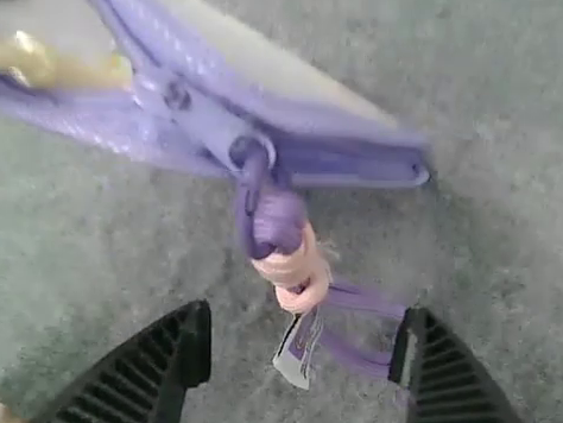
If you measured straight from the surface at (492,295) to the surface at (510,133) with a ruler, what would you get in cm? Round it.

Approximately 9 cm.

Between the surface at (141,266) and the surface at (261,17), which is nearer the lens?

The closer one is the surface at (141,266).

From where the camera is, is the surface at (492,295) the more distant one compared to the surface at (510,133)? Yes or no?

no

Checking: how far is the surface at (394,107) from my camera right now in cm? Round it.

Maybe 30 cm.

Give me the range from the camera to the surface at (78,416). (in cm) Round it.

It's roughly 9 cm from the lens.

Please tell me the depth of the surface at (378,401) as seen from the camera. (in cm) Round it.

The camera is 23 cm from the surface at (378,401).

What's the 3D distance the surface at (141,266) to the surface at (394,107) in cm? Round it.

That's roughly 16 cm.

